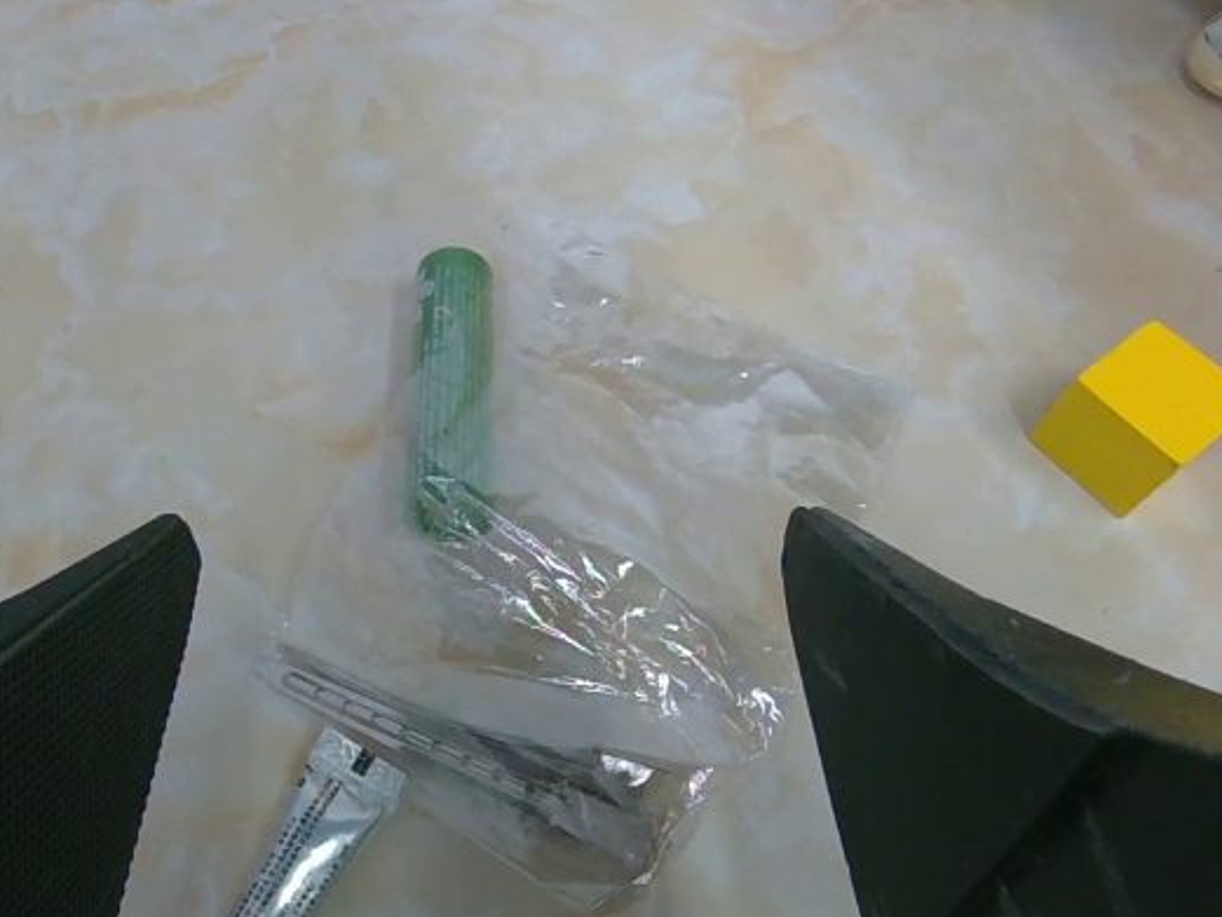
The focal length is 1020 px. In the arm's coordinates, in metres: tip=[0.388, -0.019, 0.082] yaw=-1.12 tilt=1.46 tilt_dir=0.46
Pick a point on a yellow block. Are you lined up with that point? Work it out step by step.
Yellow block: at (1152, 404)
Going straight down, the gripper lands at: (511, 676)
Error right in the picture ~ 0.128 m
Error up in the picture ~ 0.045 m
Picture right, in the arm's axes = (cos(yaw), sin(yaw)) = (cos(-1.12), sin(-1.12)) = (0.436, -0.900)
Picture up, in the arm's axes = (-sin(yaw), cos(yaw)) = (0.900, 0.436)
Move = error right * picture right + error up * picture up = 0.128 * (0.436, -0.900) + 0.045 * (0.900, 0.436) = (0.096, -0.096) m
Goal = tip + move = (0.388, -0.019) + (0.096, -0.096) = (0.484, -0.115) m
Length of the move = sqrt(0.096**2 + (-0.096)**2) = 0.136 m
Lined up (within 0.02 m)? 0.136 >= 0.02, so no
